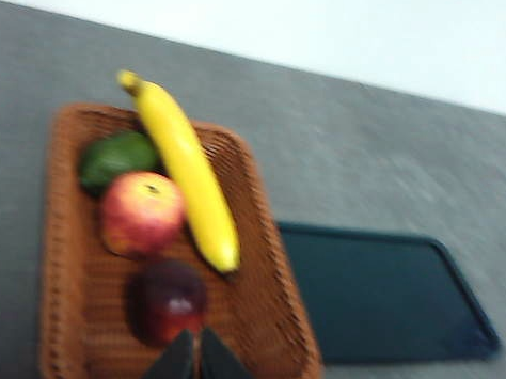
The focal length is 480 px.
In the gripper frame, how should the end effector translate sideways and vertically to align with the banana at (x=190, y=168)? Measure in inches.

Move 0.3 in to the left and 1.3 in down.

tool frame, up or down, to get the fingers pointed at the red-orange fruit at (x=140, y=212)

It's down.

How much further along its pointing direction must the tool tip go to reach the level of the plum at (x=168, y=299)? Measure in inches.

Around 7.8 in forward.

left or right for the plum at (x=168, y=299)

Left for the plum at (x=168, y=299).

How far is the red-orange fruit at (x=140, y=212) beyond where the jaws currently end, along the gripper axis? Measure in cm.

25.2 cm from the fingertips.

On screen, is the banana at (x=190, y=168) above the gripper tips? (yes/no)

Yes.

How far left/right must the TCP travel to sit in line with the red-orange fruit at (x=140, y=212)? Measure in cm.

I'd say 4.5 cm to the left.

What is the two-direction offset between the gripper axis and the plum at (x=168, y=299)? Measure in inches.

Aligning the claw with the plum at (x=168, y=299) in the tool frame takes 0.8 in to the left and 3.8 in down.

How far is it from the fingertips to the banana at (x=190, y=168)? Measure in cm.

The banana at (x=190, y=168) is 32.6 cm away.

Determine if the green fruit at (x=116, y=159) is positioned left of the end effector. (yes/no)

Yes.

